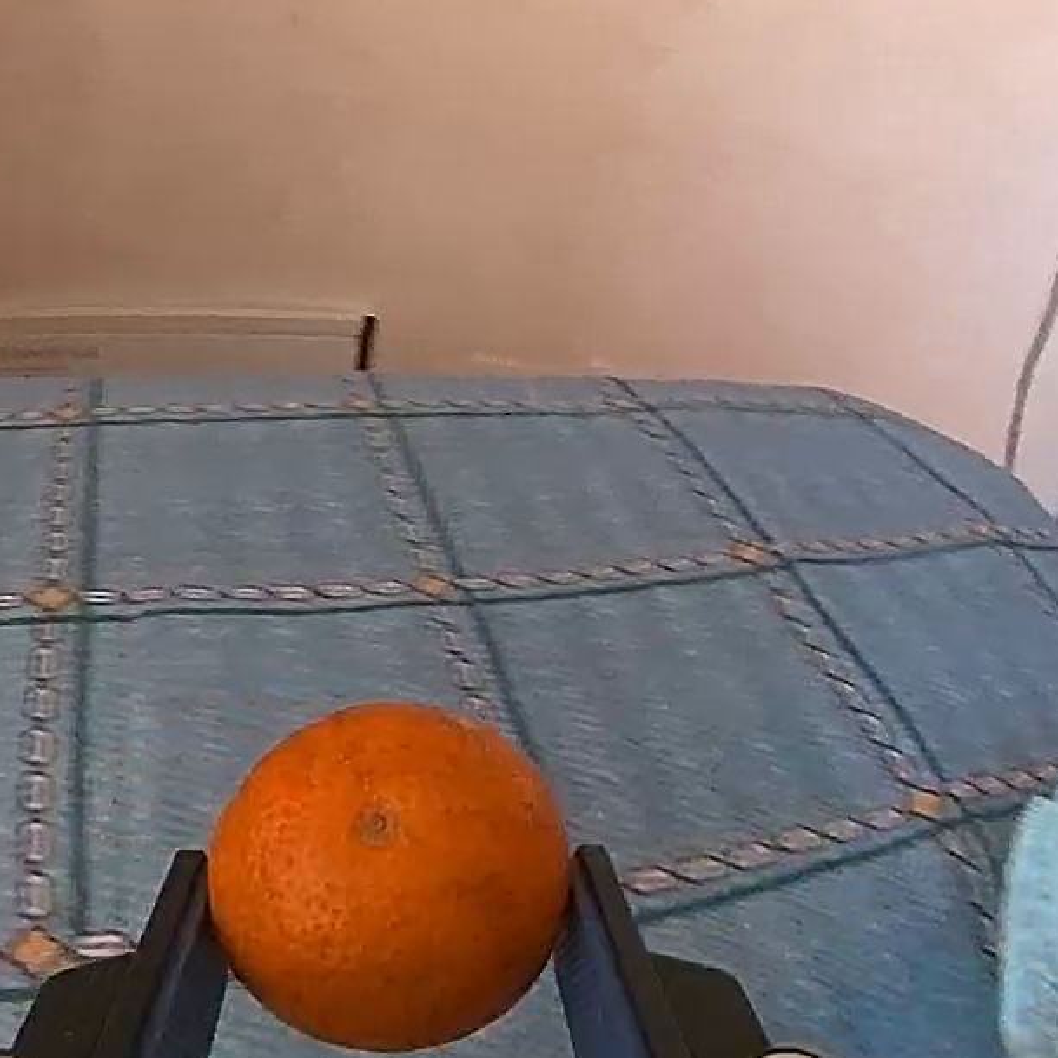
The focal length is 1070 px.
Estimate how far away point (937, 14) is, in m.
0.964
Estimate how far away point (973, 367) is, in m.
1.272
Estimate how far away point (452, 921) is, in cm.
10.4
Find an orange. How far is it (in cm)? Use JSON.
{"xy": [386, 866], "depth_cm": 10.4}
